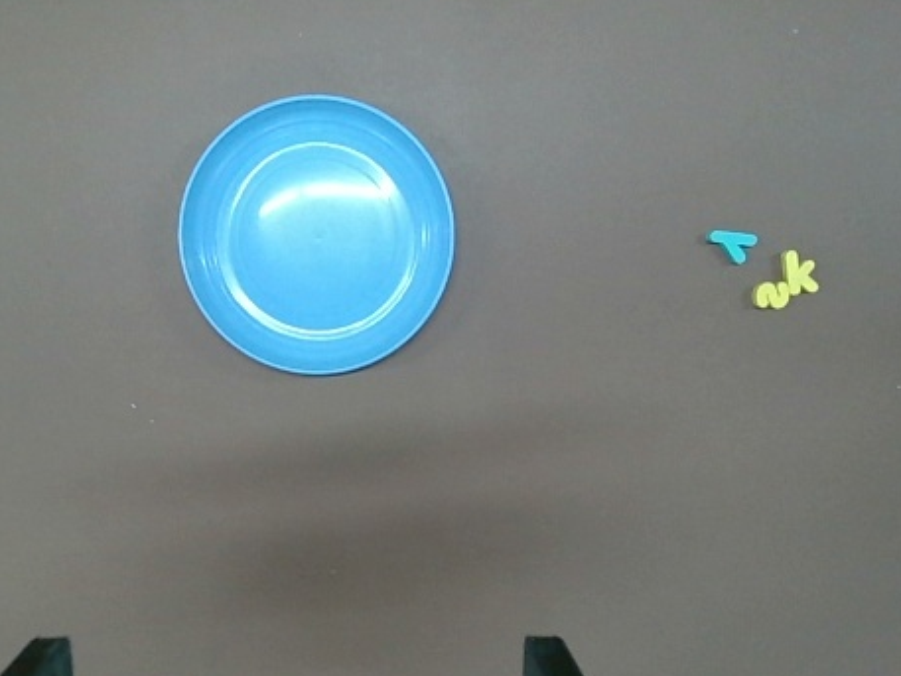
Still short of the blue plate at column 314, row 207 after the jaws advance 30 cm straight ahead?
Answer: yes
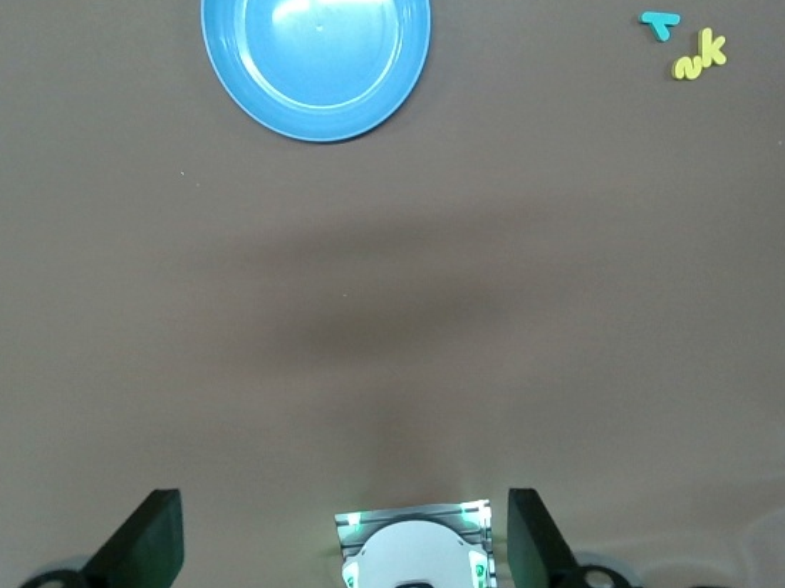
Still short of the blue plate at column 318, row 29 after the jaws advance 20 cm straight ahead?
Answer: yes
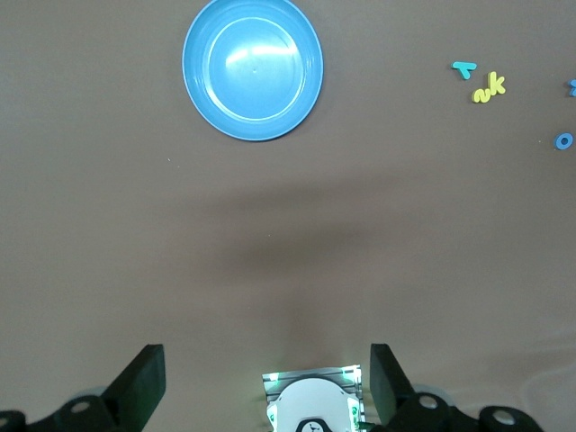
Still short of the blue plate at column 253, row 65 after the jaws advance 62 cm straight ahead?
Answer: no
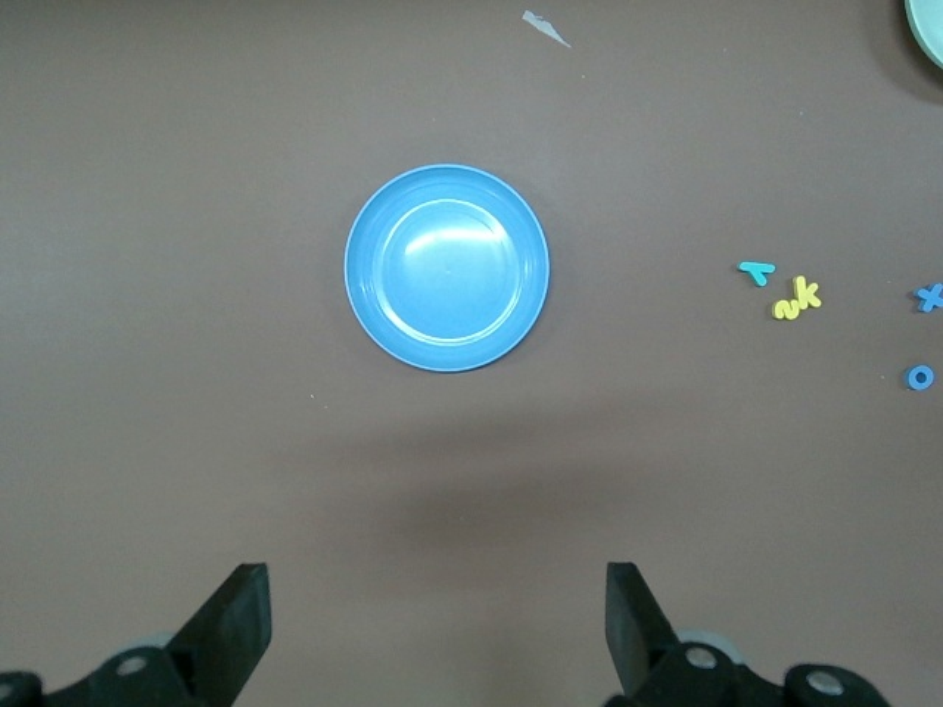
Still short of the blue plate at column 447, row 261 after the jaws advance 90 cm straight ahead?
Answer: no
